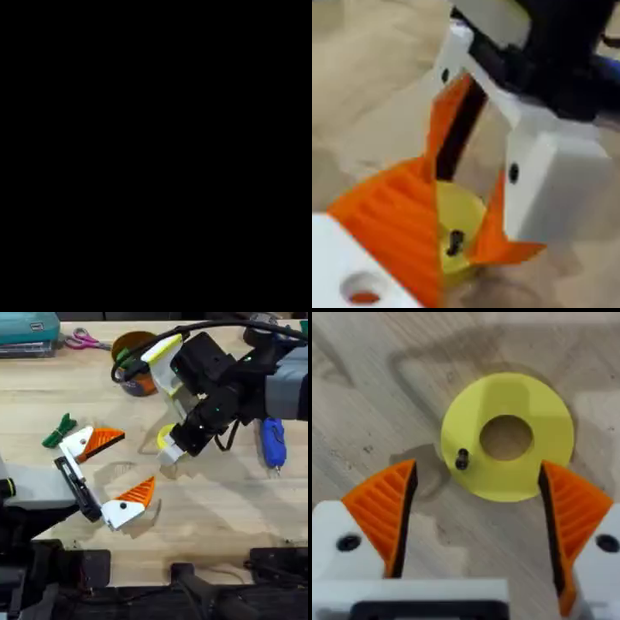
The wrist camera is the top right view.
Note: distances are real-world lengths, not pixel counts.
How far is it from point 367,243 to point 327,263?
0.049ft

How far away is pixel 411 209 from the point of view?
6.53 inches

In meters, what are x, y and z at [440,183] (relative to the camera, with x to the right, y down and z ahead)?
(-0.018, 0.021, 0.415)

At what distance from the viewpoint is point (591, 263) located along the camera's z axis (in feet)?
1.275

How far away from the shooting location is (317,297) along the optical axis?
0.425 feet

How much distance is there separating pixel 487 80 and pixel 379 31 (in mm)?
373

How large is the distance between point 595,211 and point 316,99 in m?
0.263

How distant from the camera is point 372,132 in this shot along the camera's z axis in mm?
491

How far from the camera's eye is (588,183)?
0.267 m

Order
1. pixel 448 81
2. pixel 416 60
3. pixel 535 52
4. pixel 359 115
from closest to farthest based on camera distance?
pixel 535 52 < pixel 448 81 < pixel 359 115 < pixel 416 60

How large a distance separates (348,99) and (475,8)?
0.947 ft

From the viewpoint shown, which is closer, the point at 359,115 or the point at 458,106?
the point at 458,106

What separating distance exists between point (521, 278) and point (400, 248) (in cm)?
23.5

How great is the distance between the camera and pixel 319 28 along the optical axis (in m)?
0.642

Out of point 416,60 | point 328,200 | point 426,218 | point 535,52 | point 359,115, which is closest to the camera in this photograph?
point 426,218

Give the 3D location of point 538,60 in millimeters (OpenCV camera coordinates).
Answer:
(33, -42, 270)

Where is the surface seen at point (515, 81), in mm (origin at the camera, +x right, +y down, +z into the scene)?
(23, -34, 275)

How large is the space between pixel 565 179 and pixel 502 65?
62mm

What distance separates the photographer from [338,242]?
14.6cm

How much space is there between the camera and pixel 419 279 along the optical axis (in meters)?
0.145

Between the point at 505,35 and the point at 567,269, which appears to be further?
the point at 567,269

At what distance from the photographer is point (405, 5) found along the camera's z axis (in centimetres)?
70.5

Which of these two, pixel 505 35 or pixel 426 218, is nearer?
pixel 426 218
